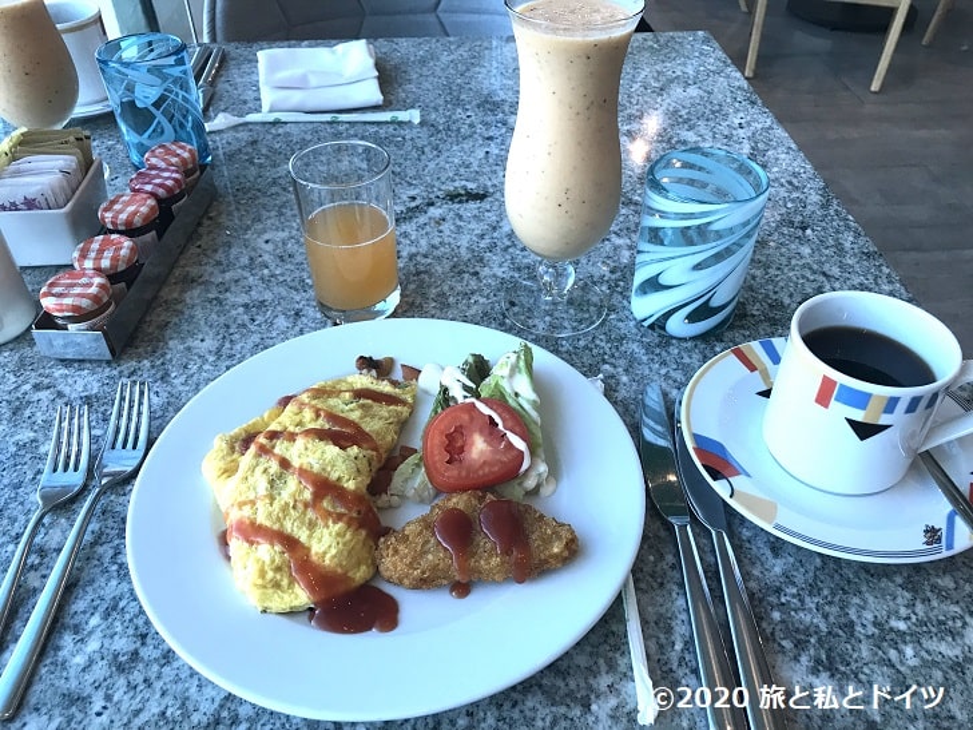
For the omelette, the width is 9.7cm.
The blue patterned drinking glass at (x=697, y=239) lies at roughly 65.4cm from the camera.
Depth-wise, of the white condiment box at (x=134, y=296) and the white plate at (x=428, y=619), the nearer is the white plate.
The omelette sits 57.1cm from the camera.
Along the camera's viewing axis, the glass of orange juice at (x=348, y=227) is 70.9cm out.
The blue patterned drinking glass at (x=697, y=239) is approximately 7.0cm in width.
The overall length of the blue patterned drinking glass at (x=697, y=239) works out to 11.8cm.
